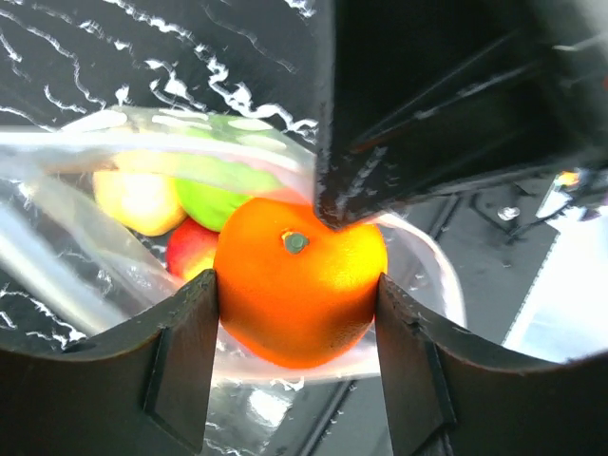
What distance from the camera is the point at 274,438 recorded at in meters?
0.343

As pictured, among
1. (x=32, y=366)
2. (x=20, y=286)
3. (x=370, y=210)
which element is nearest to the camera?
(x=32, y=366)

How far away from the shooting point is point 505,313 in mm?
381

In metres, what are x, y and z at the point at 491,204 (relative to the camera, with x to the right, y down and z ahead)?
(0.195, -0.028, 0.386)

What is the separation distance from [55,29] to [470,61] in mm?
397

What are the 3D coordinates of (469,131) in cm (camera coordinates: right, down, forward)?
(3.7, -2.3, 8.4)

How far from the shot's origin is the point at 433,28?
0.237 feet

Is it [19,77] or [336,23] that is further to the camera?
[19,77]

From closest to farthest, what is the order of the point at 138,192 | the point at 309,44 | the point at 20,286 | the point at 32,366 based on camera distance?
the point at 32,366 < the point at 138,192 < the point at 20,286 < the point at 309,44

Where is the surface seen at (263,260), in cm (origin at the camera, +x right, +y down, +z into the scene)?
(-1.5, 1.0, 13.3)

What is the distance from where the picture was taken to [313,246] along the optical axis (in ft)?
0.437

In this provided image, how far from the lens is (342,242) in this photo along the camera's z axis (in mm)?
134

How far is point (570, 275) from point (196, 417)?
0.437 metres

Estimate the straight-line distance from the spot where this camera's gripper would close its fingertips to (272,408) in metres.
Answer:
0.244

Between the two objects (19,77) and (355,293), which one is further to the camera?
(19,77)

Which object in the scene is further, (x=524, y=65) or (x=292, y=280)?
(x=292, y=280)

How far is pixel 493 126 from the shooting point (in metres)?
0.081

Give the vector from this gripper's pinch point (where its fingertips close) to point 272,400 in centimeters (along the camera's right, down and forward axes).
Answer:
(-2.9, 13.8, 19.4)

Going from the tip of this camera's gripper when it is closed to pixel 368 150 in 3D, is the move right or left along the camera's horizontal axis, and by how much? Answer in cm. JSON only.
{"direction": "right", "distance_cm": 1.9}

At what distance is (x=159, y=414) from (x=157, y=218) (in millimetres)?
221

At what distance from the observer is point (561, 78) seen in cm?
6.2

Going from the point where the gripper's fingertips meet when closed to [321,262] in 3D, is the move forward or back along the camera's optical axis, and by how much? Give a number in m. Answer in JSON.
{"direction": "back", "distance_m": 0.018}

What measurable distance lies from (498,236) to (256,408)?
298mm

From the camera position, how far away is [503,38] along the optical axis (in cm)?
6.8

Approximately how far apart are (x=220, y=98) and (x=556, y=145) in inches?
12.90

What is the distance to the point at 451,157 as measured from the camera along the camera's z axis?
0.091 m

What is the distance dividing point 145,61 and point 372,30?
1.101 ft
